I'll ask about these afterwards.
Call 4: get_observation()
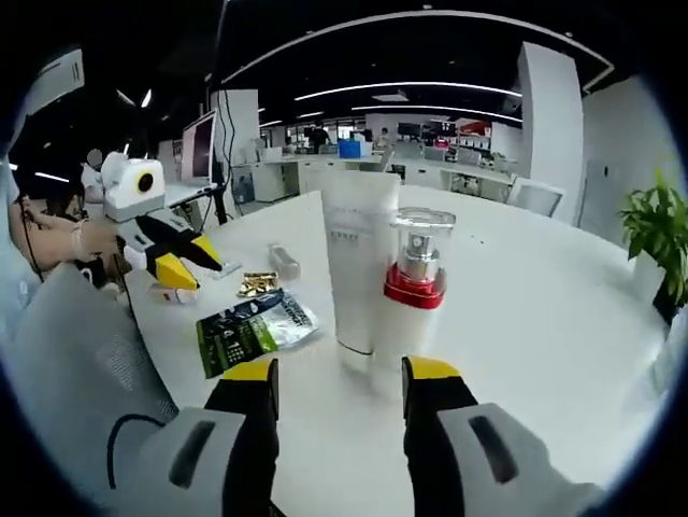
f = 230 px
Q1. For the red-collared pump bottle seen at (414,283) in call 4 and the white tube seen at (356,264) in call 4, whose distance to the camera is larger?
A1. The white tube.

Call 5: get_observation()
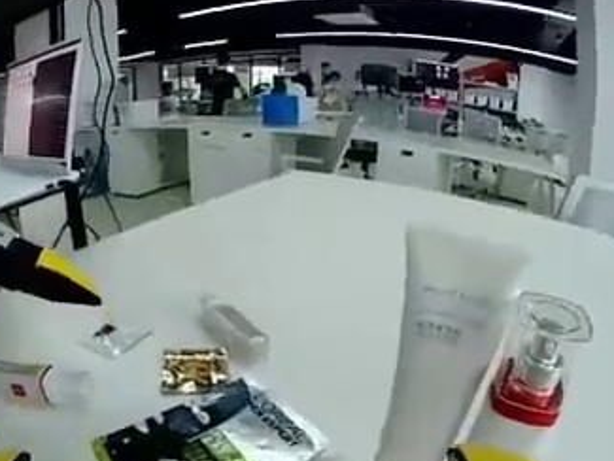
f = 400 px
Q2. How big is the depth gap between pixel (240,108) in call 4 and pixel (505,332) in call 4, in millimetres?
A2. 3169 mm.

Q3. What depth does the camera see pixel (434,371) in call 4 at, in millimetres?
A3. 82 mm.

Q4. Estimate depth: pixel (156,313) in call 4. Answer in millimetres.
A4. 280 mm.

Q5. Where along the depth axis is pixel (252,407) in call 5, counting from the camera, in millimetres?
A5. 301 mm.

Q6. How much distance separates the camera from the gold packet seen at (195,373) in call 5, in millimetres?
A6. 341 mm.

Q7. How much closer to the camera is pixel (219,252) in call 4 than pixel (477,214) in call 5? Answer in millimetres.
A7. 474 mm.

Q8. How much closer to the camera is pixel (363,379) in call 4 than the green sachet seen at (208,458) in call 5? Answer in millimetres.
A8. 42 mm.

